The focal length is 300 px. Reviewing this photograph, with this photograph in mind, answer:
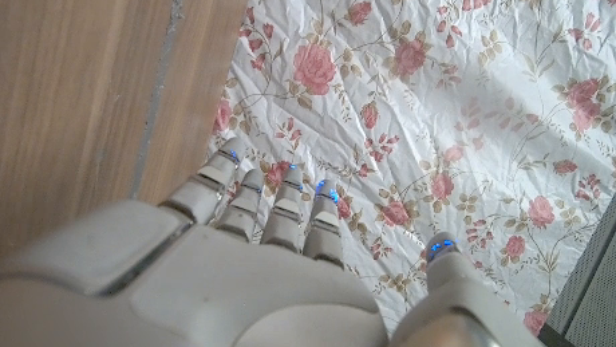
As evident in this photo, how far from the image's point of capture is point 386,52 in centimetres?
54.2

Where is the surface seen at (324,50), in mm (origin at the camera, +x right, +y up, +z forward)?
(31, 203, 536)

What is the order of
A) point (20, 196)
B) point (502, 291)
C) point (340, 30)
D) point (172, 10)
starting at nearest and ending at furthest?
point (20, 196) < point (172, 10) < point (340, 30) < point (502, 291)

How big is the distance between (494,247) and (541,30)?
396mm

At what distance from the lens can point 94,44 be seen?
0.605 ft

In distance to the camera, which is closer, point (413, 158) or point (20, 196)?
point (20, 196)

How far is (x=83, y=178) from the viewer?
0.702 feet

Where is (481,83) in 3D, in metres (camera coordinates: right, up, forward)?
(0.324, 0.155, 0.552)

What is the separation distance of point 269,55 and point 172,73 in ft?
0.839

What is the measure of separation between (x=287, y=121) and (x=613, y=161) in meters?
0.671

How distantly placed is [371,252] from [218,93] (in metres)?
0.407

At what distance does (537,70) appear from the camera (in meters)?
0.554

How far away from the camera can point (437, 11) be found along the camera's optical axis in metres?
0.521

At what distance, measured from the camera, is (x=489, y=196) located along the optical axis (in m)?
0.598

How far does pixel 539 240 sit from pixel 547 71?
1.052 feet

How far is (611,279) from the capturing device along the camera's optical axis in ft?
3.711

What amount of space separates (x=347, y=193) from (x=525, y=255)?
0.414 metres

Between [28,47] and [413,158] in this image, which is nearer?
[28,47]

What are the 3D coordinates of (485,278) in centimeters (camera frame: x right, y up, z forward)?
(38.6, -21.0, 63.9)

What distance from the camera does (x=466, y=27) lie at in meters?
0.529

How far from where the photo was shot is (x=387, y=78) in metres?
0.552

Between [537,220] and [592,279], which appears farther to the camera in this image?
[592,279]

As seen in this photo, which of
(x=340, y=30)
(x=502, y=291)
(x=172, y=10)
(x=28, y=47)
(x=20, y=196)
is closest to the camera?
(x=28, y=47)
